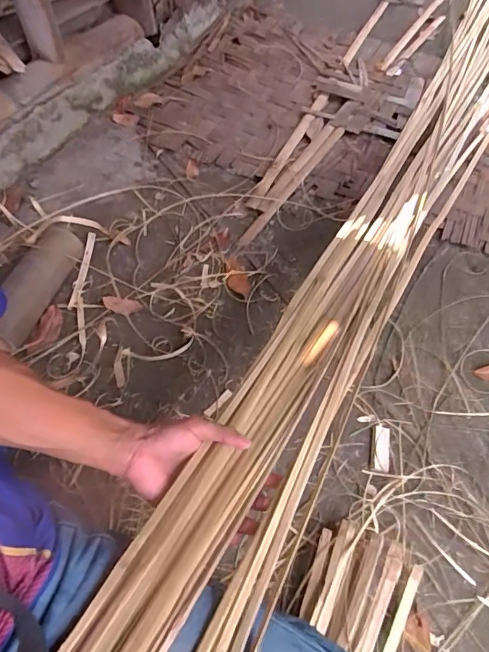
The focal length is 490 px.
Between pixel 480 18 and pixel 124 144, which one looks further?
pixel 480 18

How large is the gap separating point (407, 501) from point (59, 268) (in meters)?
0.701

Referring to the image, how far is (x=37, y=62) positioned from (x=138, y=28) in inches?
11.70

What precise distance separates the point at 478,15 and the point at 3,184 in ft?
4.996

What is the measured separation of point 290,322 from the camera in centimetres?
69.0

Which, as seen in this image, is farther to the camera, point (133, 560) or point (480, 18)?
point (480, 18)

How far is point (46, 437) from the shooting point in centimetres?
43.2

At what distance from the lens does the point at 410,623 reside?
0.642 metres

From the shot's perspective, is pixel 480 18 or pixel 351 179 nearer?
pixel 351 179

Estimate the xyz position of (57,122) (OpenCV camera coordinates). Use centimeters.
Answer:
(-42.5, -46.3, 111.1)

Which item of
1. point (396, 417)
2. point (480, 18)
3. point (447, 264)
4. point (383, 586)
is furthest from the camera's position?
point (480, 18)

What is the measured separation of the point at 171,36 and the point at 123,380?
1.001 metres

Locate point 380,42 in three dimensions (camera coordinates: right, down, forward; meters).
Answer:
(0.401, -0.835, 1.461)

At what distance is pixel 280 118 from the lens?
1243mm

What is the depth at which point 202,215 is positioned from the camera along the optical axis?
3.484 ft

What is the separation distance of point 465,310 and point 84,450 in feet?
2.531

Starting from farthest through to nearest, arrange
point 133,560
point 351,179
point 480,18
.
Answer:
point 480,18, point 351,179, point 133,560

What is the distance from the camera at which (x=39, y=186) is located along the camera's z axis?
1.087 meters

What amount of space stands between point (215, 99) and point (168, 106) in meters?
0.126

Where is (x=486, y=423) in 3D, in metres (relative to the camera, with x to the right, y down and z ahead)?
(0.405, 0.163, 0.822)

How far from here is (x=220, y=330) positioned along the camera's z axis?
0.900 metres

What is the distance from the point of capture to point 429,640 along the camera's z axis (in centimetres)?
63.5

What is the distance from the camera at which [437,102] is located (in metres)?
1.260
